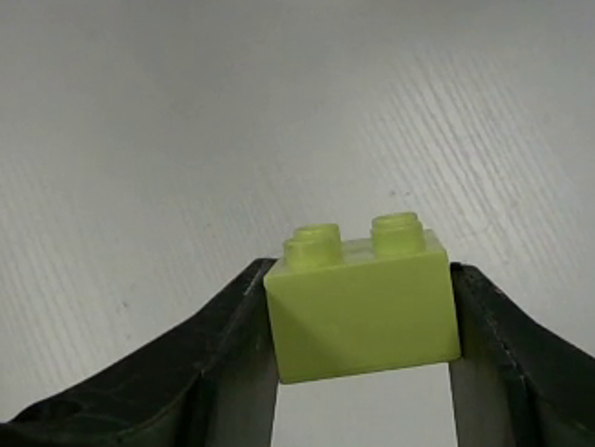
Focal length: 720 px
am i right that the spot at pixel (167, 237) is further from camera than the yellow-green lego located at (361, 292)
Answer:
Yes.
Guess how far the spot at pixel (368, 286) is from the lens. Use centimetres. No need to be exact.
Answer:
12 cm.
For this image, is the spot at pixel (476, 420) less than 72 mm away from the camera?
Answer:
No.
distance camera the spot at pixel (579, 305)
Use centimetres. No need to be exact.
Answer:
33 cm.
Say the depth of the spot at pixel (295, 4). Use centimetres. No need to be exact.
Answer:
39 cm.
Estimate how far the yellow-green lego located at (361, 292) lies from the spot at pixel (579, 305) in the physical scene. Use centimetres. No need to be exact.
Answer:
25 cm.
